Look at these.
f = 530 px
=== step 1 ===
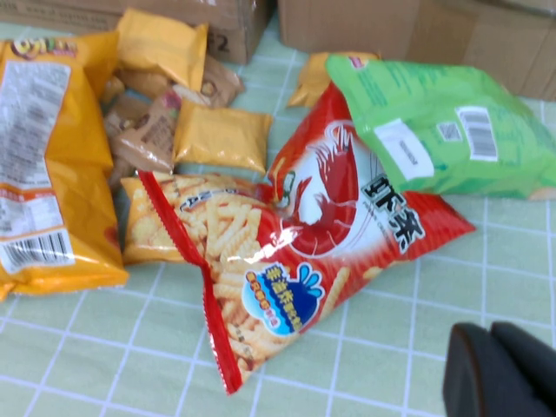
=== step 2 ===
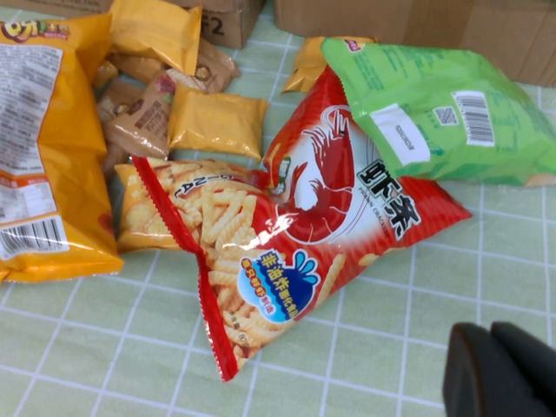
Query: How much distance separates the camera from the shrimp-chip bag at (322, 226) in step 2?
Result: 34.9 centimeters
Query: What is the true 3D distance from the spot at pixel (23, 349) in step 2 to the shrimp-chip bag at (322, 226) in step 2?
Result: 23.3 centimeters
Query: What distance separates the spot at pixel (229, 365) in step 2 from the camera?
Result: 35.4 centimeters
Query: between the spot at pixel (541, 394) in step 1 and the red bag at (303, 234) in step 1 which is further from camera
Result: the red bag at (303, 234) in step 1
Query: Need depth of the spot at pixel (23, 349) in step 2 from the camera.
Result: 38.3 centimeters
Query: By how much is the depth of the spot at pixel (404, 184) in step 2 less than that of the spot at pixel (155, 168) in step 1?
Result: 7.4 centimeters
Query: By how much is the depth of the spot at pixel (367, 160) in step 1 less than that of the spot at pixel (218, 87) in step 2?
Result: 11.4 centimeters
